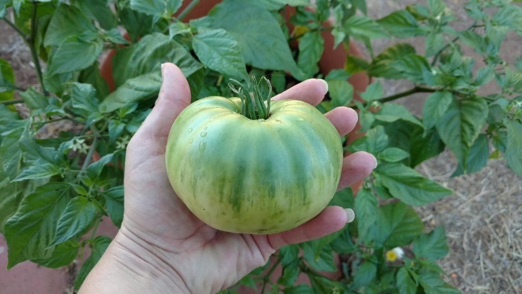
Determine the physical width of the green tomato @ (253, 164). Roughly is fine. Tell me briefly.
10 centimeters or so.
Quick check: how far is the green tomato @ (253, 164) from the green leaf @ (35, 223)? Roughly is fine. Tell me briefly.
About 18 centimeters, straight-line.
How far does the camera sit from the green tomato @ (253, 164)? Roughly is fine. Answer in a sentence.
Its depth is about 27 centimeters.
